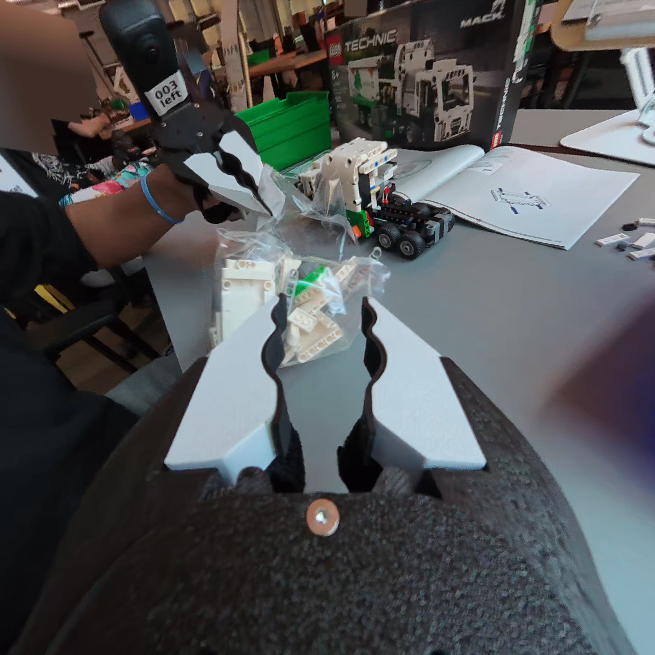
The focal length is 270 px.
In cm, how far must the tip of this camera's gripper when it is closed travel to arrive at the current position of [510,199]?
32.7

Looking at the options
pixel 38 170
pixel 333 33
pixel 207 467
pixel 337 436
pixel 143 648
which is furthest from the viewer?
pixel 38 170

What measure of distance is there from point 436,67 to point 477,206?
10.22 inches

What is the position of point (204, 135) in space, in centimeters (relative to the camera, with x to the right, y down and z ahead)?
(-12.3, -19.2, 27.5)

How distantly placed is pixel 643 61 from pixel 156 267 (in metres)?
0.71

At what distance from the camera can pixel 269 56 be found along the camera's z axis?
3968 millimetres

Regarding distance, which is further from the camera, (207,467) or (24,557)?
(24,557)

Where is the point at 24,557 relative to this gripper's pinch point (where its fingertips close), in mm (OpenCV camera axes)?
(-223, 186, 51)

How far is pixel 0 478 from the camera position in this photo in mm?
208

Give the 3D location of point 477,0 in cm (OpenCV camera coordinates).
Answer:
(18.8, -41.1, 34.5)

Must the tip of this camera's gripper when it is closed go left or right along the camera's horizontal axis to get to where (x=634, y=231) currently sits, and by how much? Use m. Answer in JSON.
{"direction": "right", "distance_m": 0.300}

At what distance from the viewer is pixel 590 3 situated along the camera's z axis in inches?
12.40

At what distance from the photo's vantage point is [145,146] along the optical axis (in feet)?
7.48

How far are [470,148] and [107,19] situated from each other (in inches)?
17.71

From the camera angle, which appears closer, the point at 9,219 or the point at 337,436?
the point at 337,436

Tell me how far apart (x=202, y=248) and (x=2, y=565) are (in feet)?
1.31

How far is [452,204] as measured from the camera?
0.35 metres

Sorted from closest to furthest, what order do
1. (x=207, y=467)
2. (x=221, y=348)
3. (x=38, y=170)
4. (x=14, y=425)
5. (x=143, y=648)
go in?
1. (x=143, y=648)
2. (x=207, y=467)
3. (x=221, y=348)
4. (x=14, y=425)
5. (x=38, y=170)

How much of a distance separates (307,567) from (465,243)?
1.122 feet

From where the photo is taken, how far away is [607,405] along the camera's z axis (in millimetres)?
175

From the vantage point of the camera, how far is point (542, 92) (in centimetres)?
153.9

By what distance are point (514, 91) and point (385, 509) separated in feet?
1.91

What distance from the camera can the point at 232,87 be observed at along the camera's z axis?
117.1 centimetres

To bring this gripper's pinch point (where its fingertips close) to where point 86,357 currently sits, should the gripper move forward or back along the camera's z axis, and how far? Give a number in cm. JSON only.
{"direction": "forward", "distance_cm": 138.9}

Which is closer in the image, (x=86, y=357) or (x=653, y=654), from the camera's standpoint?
(x=653, y=654)

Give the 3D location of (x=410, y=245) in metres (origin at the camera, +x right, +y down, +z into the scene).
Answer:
(0.091, -0.090, 0.302)

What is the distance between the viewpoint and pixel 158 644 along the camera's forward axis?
0.121ft
